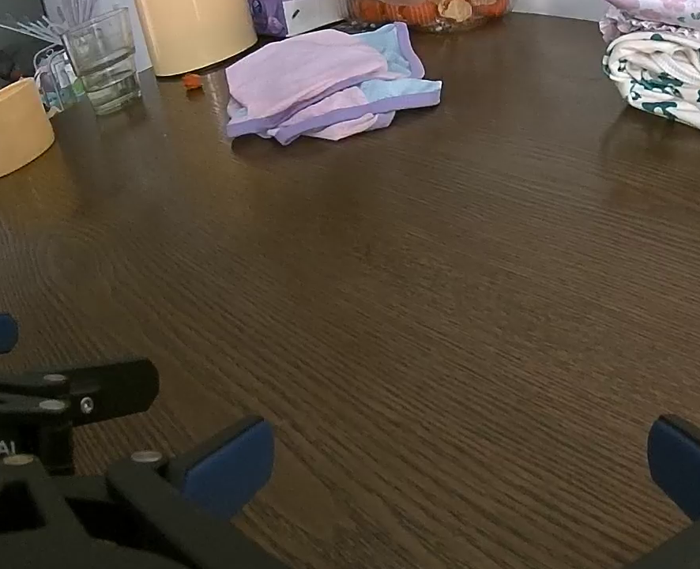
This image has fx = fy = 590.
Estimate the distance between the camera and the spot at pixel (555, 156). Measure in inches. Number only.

13.2

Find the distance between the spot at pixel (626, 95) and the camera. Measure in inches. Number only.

14.4

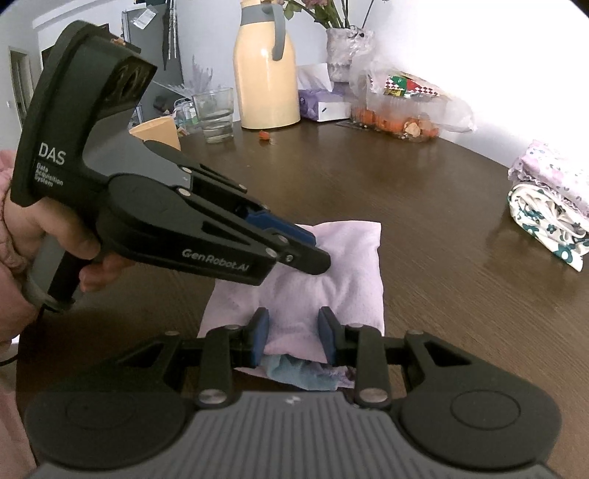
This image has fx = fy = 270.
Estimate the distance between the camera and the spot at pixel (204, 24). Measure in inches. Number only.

58.7

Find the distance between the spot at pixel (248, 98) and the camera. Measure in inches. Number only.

20.8

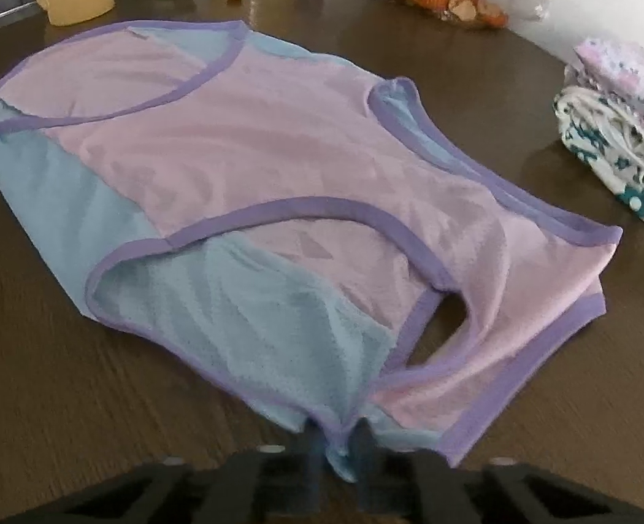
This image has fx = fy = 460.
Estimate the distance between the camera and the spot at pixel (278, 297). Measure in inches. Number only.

8.2

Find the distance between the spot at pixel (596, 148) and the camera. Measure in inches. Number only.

12.6

